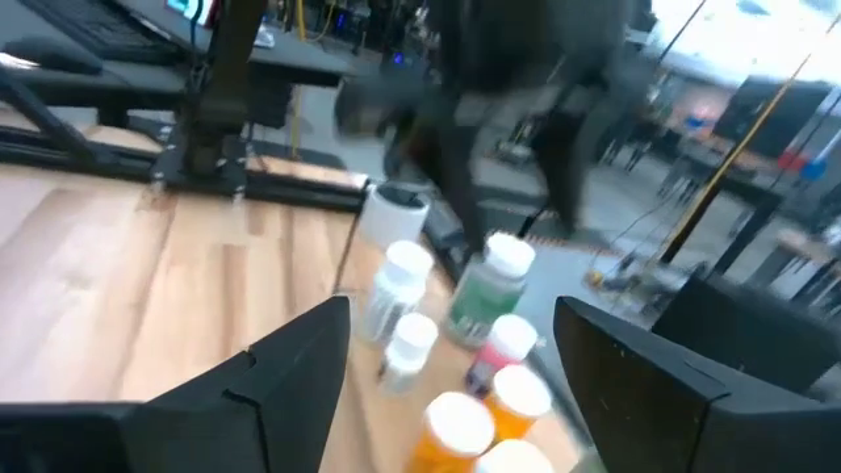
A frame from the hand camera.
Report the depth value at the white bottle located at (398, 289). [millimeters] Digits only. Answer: 388
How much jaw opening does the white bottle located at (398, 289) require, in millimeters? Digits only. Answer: 44
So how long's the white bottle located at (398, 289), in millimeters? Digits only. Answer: 104
